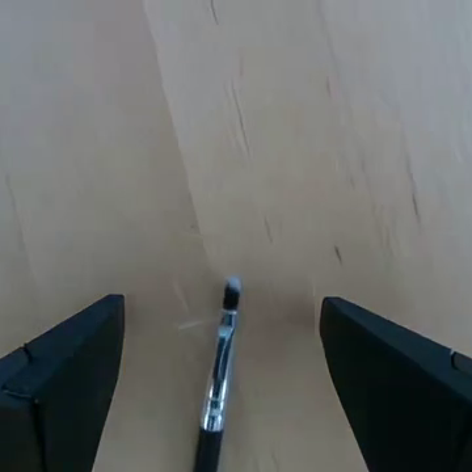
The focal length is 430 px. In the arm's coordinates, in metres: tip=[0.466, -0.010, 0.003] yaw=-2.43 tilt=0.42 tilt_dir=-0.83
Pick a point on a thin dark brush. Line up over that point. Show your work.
Thin dark brush: at (215, 386)
Spot straight below the gripper: (220, 312)
Error right in the image ≈ -0.001 m
Error up in the image ≈ -0.020 m
Image right, in the arm's axes = (cos(yaw), sin(yaw)) = (cos(-2.43), sin(-2.43)) = (-0.757, -0.653)
Image up, in the arm's axes = (-sin(yaw), cos(yaw)) = (0.653, -0.757)
Move = error right × image right + error up × image up = -0.001 × (-0.757, -0.653) + (-0.020) × (0.653, -0.757) = (-0.012, 0.016) m
Target = tip + move = (0.466, -0.010) + (-0.012, 0.016) = (0.454, 0.006) m
Distance to move = √((-0.012)² + 0.016²) = 0.02000 m
Already lined up (within 0.02 m)? 0.02000 ≥ 0.02, so no
